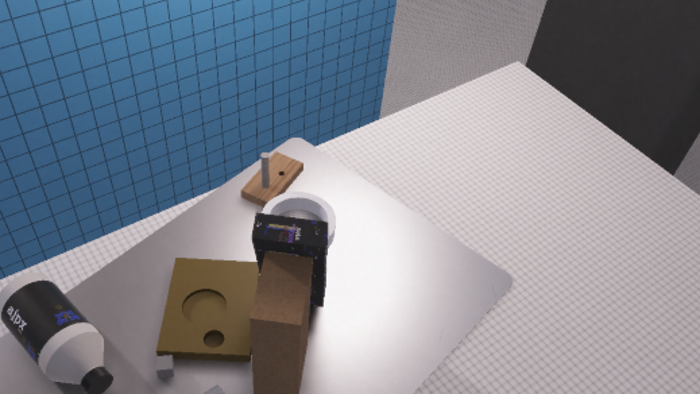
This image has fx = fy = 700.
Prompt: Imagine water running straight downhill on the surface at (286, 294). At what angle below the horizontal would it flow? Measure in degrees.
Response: 0

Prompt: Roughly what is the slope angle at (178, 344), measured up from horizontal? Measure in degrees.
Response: 2

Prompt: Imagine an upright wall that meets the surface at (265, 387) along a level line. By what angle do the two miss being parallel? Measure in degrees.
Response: 0

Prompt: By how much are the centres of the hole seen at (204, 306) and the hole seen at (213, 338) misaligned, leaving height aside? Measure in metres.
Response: 0.05

